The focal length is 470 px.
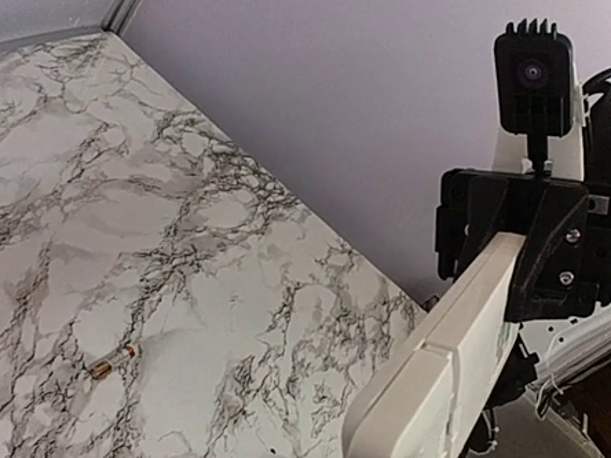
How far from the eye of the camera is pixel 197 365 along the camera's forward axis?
0.407 metres

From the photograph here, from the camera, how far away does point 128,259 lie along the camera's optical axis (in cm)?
43.7

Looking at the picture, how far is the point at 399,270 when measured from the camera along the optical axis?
0.745 metres

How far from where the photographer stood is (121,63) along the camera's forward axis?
2.106ft

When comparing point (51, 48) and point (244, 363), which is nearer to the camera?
point (244, 363)

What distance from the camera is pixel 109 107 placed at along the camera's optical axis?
561 millimetres

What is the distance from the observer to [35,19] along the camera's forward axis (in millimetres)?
548

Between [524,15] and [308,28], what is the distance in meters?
0.306

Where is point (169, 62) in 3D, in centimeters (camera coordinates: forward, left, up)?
(72.8, 23.2, 27.7)

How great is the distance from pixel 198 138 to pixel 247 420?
0.401 meters

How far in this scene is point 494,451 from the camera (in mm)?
573

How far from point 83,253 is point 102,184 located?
0.099 meters

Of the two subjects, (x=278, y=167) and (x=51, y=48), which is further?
(x=278, y=167)

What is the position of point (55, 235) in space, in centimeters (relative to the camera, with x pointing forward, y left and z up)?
(39.8, 23.6, -0.5)

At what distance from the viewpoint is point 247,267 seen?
0.536m

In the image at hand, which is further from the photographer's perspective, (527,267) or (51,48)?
(51,48)

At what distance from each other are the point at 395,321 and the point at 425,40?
40.0 cm

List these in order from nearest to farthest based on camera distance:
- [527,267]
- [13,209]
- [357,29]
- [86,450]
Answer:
[527,267] → [86,450] → [13,209] → [357,29]

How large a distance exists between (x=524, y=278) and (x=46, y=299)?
363 mm

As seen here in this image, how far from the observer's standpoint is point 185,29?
0.696 metres

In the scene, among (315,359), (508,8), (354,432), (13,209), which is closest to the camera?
(354,432)

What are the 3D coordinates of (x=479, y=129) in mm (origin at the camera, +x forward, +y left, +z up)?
(617, -244, 143)

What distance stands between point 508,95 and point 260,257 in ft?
1.340
